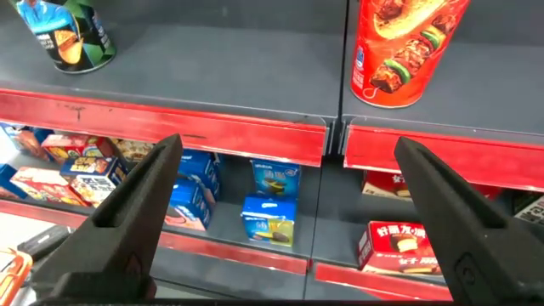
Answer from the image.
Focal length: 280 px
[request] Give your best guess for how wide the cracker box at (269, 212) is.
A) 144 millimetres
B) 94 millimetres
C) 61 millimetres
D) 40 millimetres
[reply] B
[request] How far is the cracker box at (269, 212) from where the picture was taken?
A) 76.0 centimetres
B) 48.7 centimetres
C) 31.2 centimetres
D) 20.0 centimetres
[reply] B
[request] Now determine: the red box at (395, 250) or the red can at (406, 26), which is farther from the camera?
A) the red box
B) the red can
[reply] A
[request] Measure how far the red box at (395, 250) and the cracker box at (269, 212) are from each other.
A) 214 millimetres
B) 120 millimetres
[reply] A
